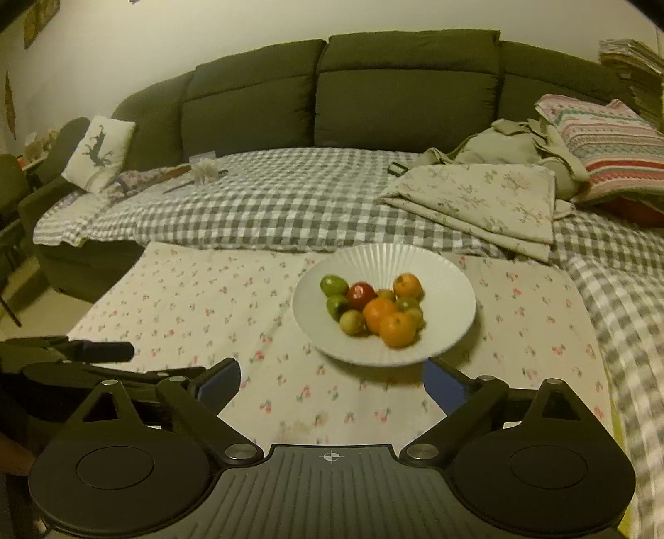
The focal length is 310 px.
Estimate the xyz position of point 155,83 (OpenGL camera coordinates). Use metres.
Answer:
(-0.889, 1.024, -1.110)

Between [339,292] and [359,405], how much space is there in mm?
141

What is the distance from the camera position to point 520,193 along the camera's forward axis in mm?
480

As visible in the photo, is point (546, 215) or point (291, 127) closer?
point (546, 215)

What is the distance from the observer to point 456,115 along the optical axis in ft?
2.405

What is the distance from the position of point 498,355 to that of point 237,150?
3.410ft

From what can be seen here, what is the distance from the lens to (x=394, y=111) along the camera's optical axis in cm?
79.7

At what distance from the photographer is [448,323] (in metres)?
0.321

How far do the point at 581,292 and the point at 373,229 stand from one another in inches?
13.09

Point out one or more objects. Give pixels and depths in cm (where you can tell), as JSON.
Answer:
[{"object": "white ribbed plate", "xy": [448, 285], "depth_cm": 36.7}, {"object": "striped pillow", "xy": [614, 149]}, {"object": "cherry-print cloth", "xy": [199, 298], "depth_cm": 45.1}, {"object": "green sofa", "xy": [374, 95], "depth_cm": 80.7}]

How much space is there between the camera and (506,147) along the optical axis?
0.567 m

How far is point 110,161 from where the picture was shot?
1037 mm

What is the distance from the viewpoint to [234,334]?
14.89 inches

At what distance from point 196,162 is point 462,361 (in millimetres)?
748

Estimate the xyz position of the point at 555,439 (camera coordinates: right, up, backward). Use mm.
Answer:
(51, -35, -51)

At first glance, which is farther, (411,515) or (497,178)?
(497,178)

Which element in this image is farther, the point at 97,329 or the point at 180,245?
the point at 180,245

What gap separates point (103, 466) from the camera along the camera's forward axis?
0.136 feet
